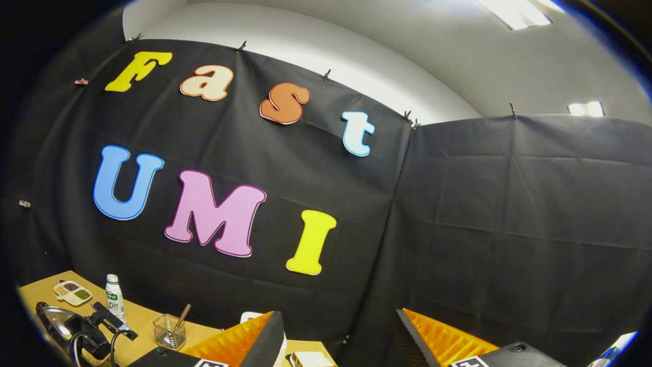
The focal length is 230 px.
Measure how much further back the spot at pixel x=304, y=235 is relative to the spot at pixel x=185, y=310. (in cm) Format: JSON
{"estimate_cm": 49.8}

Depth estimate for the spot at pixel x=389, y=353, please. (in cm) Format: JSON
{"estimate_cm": 74.8}

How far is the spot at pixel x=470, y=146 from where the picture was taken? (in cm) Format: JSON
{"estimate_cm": 97.1}

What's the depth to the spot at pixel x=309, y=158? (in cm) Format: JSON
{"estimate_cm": 111.5}

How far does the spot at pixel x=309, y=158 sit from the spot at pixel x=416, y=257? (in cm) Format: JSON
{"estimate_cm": 74.1}

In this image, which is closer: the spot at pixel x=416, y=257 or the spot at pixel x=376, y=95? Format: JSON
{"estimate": "spot at pixel x=416, y=257"}

